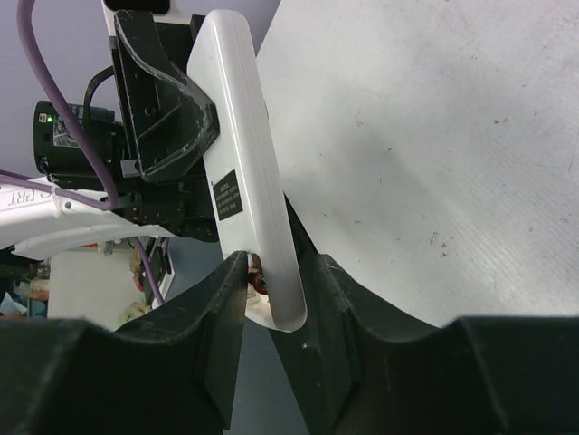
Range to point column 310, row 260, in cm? Around 42.2 centimetres
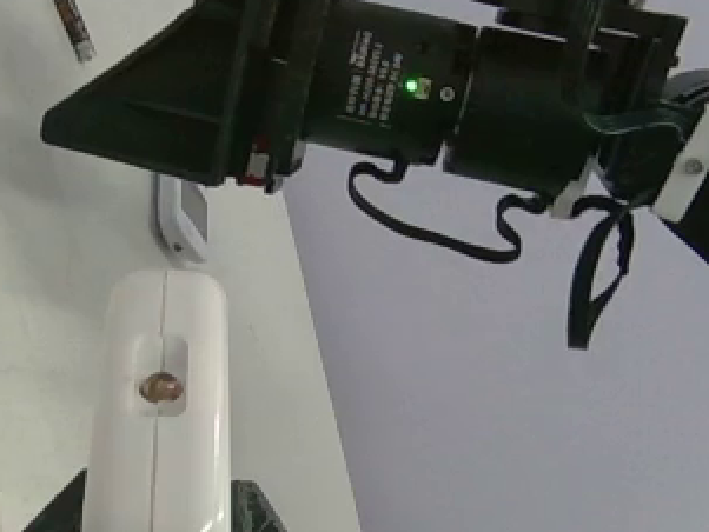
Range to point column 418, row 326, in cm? Around 87.6 centimetres
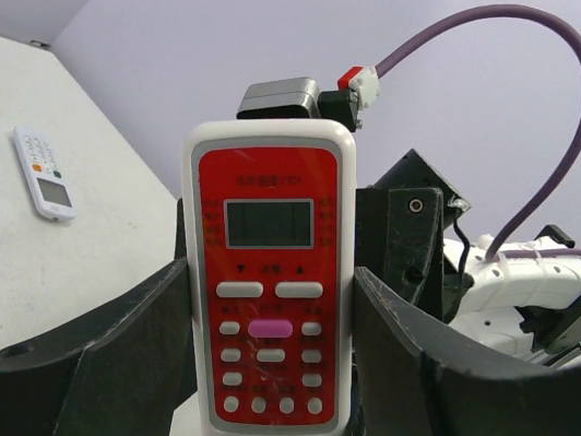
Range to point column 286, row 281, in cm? Around 13.4 centimetres
